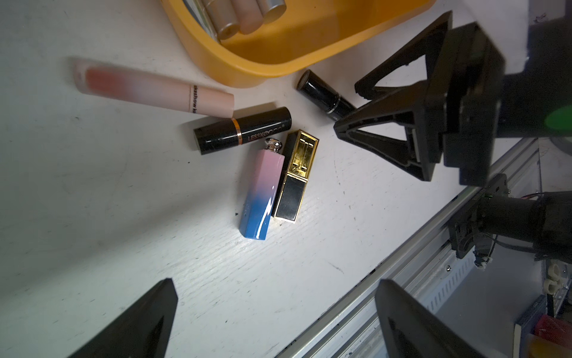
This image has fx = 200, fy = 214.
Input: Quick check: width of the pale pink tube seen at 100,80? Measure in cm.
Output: It measures about 1.9 cm.
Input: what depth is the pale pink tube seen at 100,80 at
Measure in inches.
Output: The camera is 4.7 in from the pale pink tube seen at 100,80.
